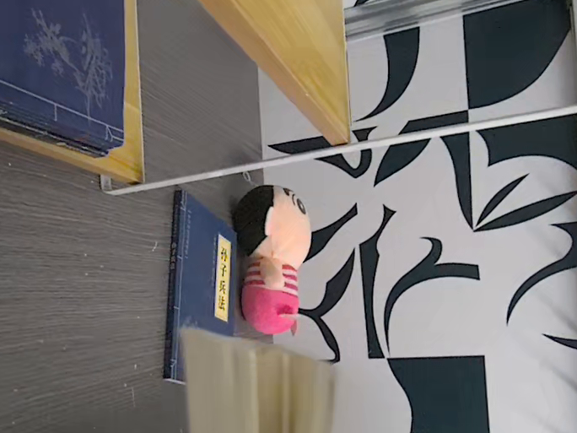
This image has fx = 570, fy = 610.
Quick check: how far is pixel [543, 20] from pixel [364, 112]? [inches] Looks like 10.2 inches.
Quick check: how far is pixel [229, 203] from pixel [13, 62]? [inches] Looks like 17.7 inches.
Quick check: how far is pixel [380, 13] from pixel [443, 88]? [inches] Looks like 5.5 inches.
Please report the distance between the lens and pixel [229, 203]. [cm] I'd estimate 73.4 centimetres.
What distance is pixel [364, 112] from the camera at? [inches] Maybe 36.1 inches.
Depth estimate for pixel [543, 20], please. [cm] Approximately 85.6 centimetres.
